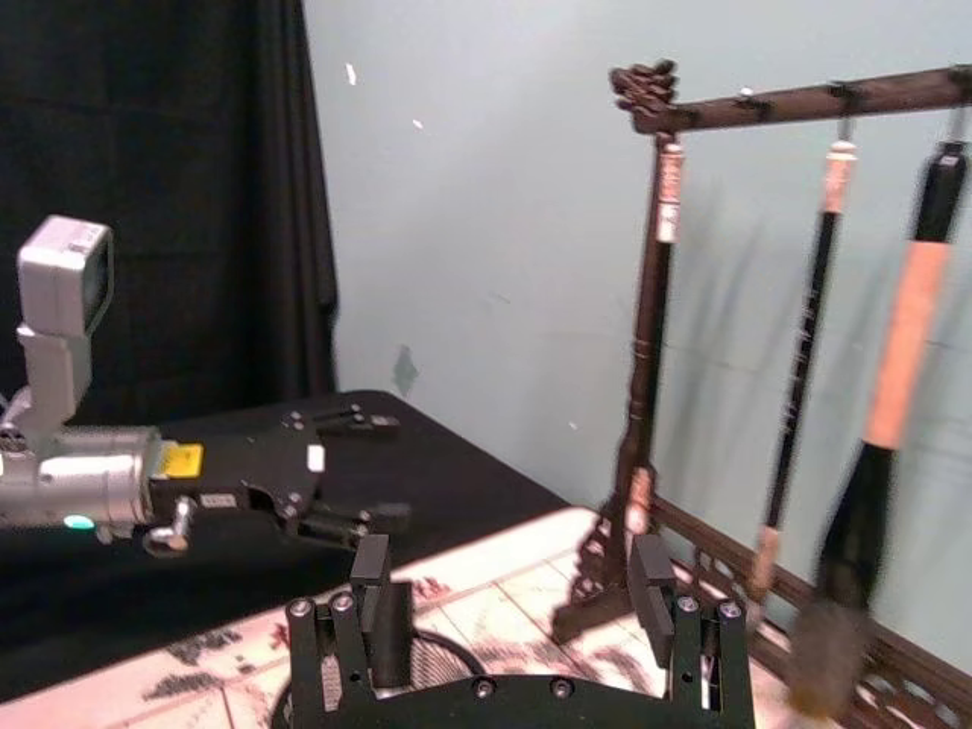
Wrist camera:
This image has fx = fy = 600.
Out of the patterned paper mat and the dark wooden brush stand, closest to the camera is the dark wooden brush stand.
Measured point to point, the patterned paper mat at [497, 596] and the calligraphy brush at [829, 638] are 24.1cm apart.
